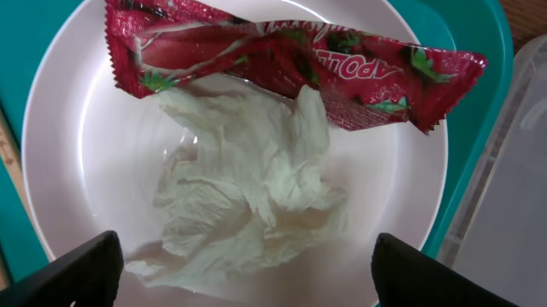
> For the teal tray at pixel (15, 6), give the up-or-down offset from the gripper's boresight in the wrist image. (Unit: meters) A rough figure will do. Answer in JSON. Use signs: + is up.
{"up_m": 0.07}
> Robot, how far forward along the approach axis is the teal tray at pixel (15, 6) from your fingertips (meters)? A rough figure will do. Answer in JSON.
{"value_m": 0.08}
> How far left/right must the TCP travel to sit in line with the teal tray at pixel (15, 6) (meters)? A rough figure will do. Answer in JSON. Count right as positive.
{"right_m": -0.11}
